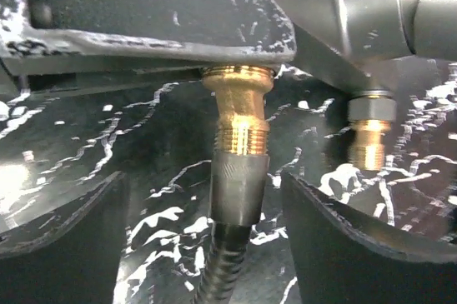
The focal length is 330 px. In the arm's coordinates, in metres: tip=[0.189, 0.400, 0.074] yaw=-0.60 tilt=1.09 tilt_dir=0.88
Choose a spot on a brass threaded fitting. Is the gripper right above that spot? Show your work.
Brass threaded fitting: pixel (366, 152)
Spot straight below the gripper: (203, 180)
Gap right in the image ≈ 0.113 m
Gap up in the image ≈ 0.021 m
Image right, in the arm's axes = (cos(yaw), sin(yaw)) = (cos(-0.60), sin(-0.60)) = (0.825, -0.565)
Image up, in the arm's axes = (-sin(yaw), cos(yaw)) = (0.565, 0.825)
Move = gap right · image right + gap up · image up = 0.113 · (0.825, -0.565) + 0.021 · (0.565, 0.825) = (0.105, -0.047) m
Target = tip + move = (0.189, 0.400) + (0.105, -0.047) = (0.294, 0.353) m
Length of the move = √(0.105² + (-0.047)²) = 0.115 m
Lined up (within 0.02 m)? 0.115 ≥ 0.02, so no
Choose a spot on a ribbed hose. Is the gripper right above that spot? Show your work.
Ribbed hose: pixel (214, 291)
Spot straight below the gripper: (203, 180)
Gap right in the image ≈ 0.002 m
Gap up in the image ≈ -0.045 m
Image right, in the arm's axes = (cos(yaw), sin(yaw)) = (cos(-0.60), sin(-0.60)) = (0.825, -0.565)
Image up, in the arm's axes = (-sin(yaw), cos(yaw)) = (0.565, 0.825)
Move = gap right · image right + gap up · image up = 0.002 · (0.825, -0.565) + (-0.045) · (0.565, 0.825) = (-0.024, -0.038) m
Target = tip + move = (0.189, 0.400) + (-0.024, -0.038) = (0.165, 0.362) m
Length of the move = √((-0.024)² + (-0.038)²) = 0.045 m
Lined up (within 0.02 m)? 0.045 ≥ 0.02, so no
